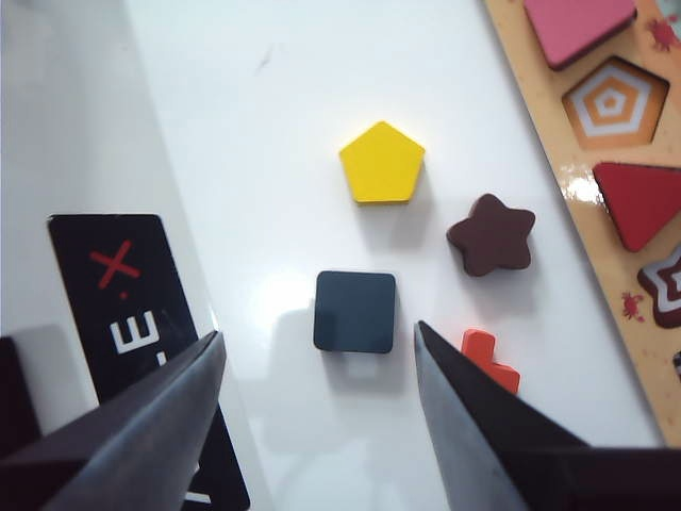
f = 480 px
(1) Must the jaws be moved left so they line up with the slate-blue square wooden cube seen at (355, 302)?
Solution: No
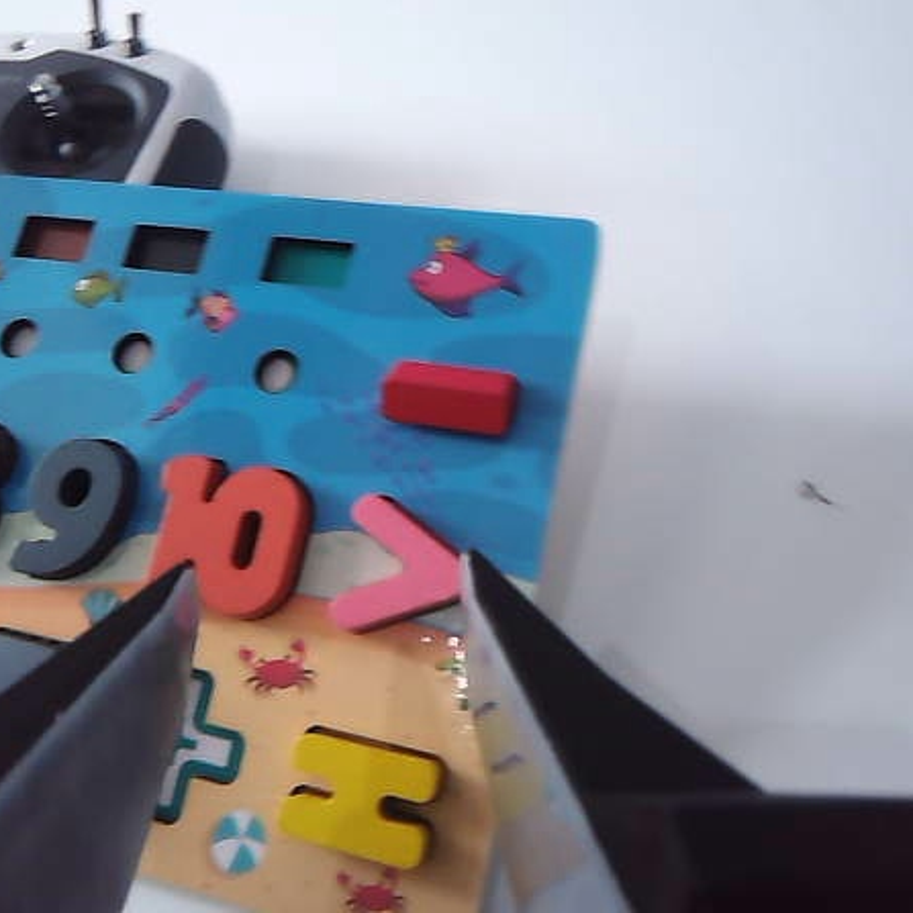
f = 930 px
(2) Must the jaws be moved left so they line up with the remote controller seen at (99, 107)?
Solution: Yes
